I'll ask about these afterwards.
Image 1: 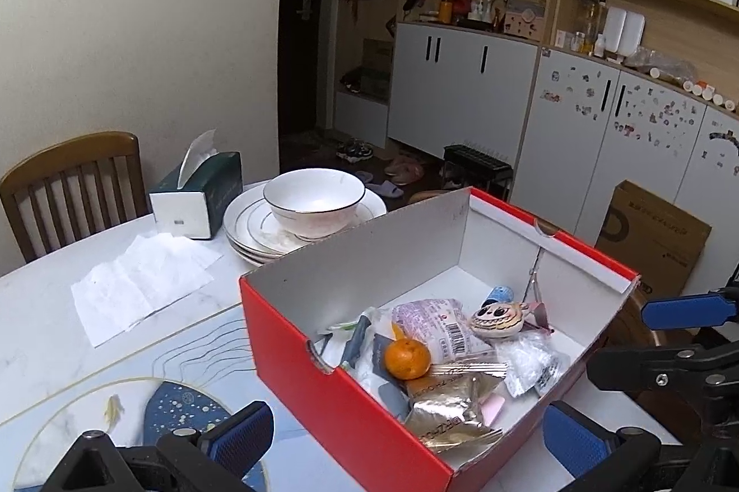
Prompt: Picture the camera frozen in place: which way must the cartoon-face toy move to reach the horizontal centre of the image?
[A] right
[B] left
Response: B

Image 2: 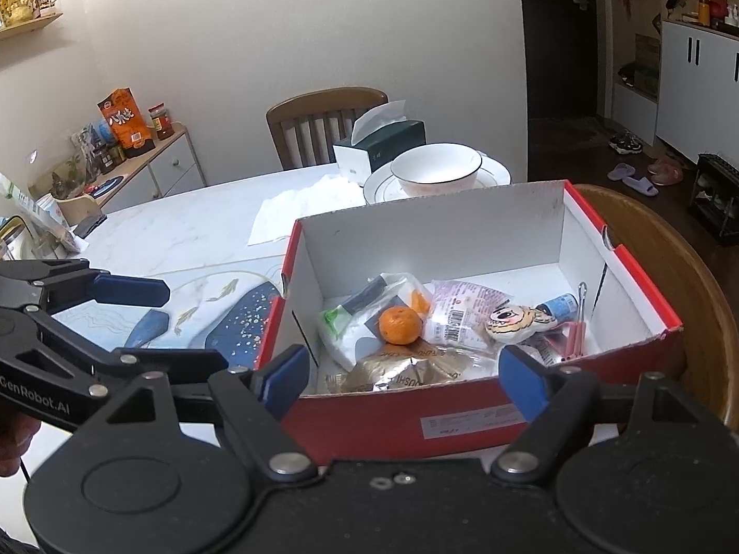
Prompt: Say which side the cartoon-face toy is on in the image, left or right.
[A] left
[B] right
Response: B

